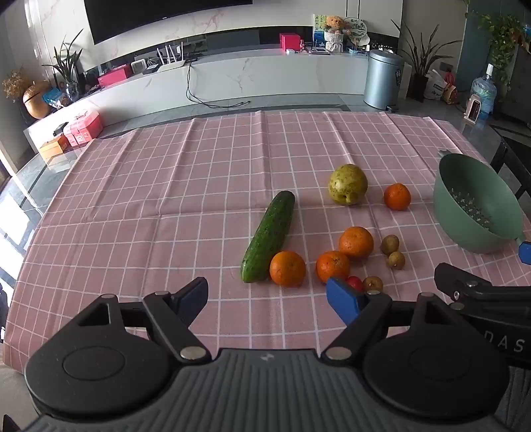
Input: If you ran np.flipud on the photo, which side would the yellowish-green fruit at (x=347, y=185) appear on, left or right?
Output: Right
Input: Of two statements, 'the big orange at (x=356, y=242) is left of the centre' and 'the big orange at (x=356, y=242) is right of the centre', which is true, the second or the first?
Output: The second
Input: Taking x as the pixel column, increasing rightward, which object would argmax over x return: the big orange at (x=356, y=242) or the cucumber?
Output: The big orange
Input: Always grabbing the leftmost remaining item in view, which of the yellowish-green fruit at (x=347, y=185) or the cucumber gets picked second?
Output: The yellowish-green fruit
